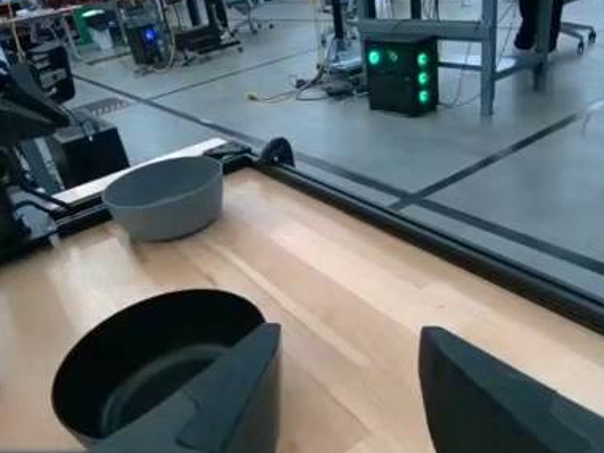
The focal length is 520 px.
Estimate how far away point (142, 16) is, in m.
5.43
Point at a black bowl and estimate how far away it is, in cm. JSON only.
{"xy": [158, 342], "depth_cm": 44.4}
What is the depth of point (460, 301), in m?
0.46
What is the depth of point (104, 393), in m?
0.41
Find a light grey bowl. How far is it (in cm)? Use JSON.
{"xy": [169, 180], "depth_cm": 75.0}
